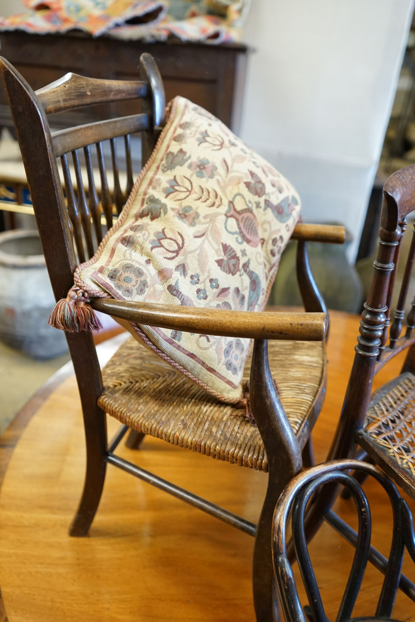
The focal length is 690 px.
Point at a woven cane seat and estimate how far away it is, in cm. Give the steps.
Position in the image: (203, 412)
Endpoints: (98, 400), (318, 400)
Apparent size = 318 − 98 = 220 px
Real size ≈ 31.4 cm
Distance from the camera = focal length × real size / apparent size = 690 × 31.4 / 220 = 98.5 cm
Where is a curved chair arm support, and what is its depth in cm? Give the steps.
Position in the image: (220, 320)
Endpoints: (91, 305), (325, 329)
Apparent size = √((325 − 91)² + (329 − 305)²) = 235 px
Real size ≈ 28.0 cm
Distance from the camera = focal length × real size / apparent size = 690 × 28.0 / 235 = 82.2 cm
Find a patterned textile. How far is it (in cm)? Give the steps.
Position in the image: (196, 241)
Endpoints: (184, 373), (209, 114)
Apparent size = √((209 − 184)² + (373 − 114)²) = 260 px
Real size ≈ 37.7 cm
Distance from the camera = focal length × real size / apparent size = 690 × 37.7 / 260 = 100.1 cm
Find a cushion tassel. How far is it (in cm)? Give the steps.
Position in the image: (74, 313)
Endpoints: (53, 309), (100, 322)
Apparent size = √((100 − 53)² + (322 − 309)²) = 49 px
Real size ≈ 6.1 cm
Distance from the camera = focal length × real size / apparent size = 690 × 6.1 / 49 = 85.9 cm
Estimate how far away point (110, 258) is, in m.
0.92
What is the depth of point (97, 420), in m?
1.02
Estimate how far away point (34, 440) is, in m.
1.24
